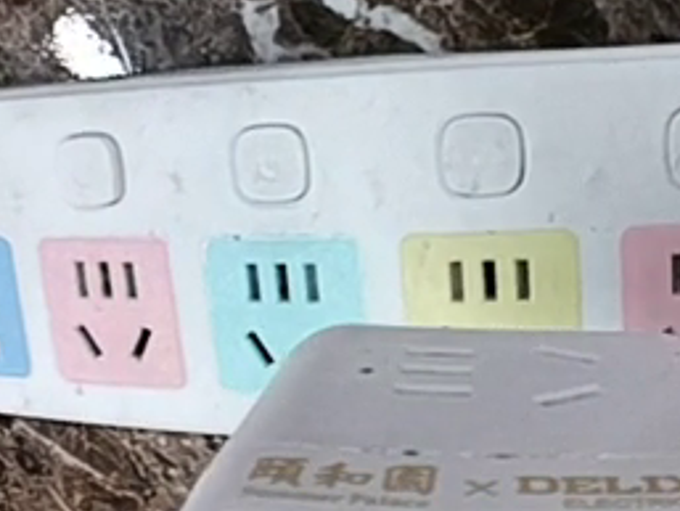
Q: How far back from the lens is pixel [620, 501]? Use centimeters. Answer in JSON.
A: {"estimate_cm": 6.7}
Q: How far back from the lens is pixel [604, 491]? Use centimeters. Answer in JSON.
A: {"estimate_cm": 6.9}
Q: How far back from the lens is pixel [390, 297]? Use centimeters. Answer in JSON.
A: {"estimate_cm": 17.7}
